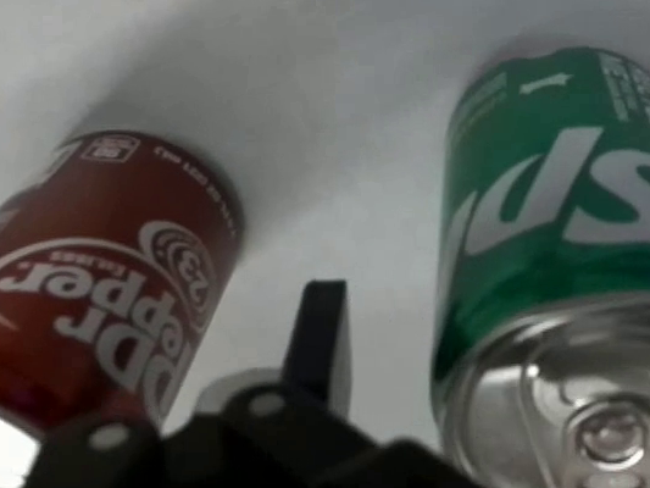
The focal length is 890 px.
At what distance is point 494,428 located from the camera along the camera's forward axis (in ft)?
0.456

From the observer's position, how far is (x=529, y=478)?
0.465 feet

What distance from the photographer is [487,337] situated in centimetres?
13.3

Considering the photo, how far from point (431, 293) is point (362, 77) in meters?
0.067

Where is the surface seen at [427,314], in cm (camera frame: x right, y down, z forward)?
(3.0, 2.0, 25.6)

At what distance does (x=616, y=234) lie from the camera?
0.136 m

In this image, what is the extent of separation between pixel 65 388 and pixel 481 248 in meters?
0.077

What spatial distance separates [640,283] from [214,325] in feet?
0.537

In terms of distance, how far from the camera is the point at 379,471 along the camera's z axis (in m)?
0.094

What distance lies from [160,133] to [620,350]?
0.147 m

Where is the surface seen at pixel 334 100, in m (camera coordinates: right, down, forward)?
(0.003, -0.036, 0.226)

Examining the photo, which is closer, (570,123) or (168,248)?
(570,123)

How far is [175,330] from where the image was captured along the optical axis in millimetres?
196

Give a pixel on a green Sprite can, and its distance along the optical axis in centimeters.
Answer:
[583,195], 14.6 centimeters

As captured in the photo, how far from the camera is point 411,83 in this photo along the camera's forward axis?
0.220m

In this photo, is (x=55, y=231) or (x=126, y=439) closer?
(x=126, y=439)

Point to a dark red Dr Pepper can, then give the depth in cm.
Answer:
[83, 295], 17.8 cm

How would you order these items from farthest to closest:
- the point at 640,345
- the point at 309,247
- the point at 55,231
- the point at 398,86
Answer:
the point at 309,247
the point at 398,86
the point at 55,231
the point at 640,345

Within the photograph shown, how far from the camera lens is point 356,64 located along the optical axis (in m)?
0.220
